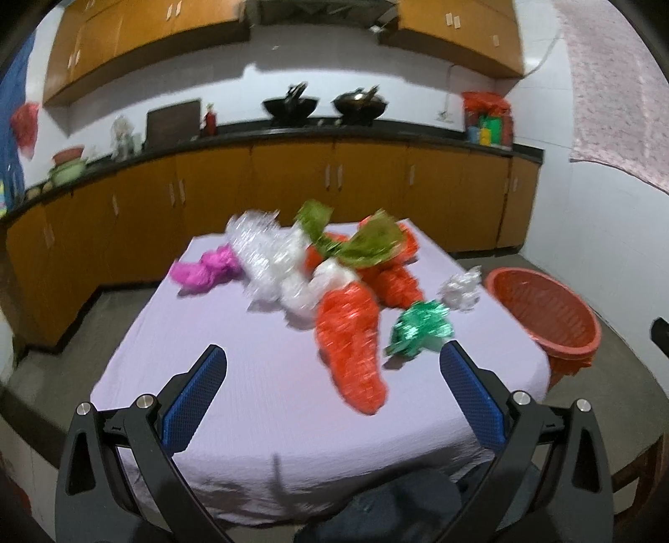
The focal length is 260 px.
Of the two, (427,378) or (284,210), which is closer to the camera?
(427,378)

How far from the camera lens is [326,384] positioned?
0.243m

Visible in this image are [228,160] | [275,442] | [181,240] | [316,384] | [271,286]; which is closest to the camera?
[275,442]

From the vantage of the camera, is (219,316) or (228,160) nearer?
(219,316)

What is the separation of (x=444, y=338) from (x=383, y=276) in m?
0.118

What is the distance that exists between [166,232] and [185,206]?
0.182 metres

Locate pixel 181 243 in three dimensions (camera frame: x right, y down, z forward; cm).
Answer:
(-78.4, -14.5, 115.3)

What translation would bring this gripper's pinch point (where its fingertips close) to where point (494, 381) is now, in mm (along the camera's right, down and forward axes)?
(57, 4, -59)

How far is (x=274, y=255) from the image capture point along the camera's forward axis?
12.76 inches

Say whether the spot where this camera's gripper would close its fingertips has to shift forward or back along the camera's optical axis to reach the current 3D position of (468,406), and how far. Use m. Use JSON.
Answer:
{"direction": "back", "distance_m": 0.054}

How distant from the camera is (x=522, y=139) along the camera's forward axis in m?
1.397

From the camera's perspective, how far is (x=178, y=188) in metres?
1.020

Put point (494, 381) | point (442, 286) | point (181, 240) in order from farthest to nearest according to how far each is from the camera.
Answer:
1. point (181, 240)
2. point (442, 286)
3. point (494, 381)

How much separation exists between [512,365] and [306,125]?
1.372 metres

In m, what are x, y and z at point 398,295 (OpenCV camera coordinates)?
(0.088, 0.032, 0.343)

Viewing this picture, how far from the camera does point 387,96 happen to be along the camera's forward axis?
1.462 meters

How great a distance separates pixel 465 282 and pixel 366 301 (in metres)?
0.166

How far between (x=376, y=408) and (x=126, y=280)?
1594 millimetres

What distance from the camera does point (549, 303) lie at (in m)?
0.434

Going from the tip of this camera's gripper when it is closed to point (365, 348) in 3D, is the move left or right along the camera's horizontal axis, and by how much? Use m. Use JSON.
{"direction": "right", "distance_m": 0.031}

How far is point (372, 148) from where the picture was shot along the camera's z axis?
1121mm

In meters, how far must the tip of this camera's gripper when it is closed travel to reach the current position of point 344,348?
0.109

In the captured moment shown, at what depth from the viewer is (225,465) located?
6.26 inches

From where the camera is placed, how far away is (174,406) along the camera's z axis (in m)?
0.064

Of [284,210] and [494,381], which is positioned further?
[284,210]

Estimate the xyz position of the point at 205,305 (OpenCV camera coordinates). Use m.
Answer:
(-0.192, 0.051, 0.349)

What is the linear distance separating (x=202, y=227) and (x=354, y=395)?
1191 millimetres
